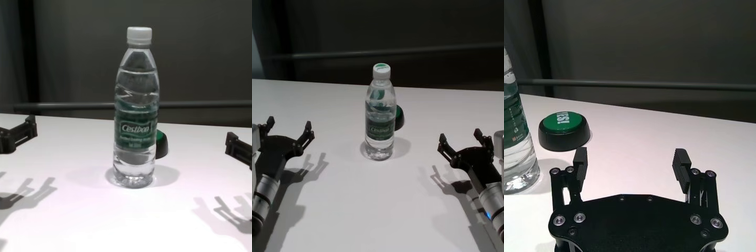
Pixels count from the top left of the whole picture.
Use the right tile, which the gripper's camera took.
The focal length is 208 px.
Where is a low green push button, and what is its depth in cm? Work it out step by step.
Pixel: (563, 129)
Opposite edges: (538, 131), (589, 131)
Size in pixels = 589 - 538 = 51 px
True size ≈ 8.3 cm
Distance = focal length × true size / size in pixels = 208 × 8.3 / 51 = 33.9 cm
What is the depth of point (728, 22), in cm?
75.8
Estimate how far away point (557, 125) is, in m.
0.328
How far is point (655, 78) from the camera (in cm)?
92.0
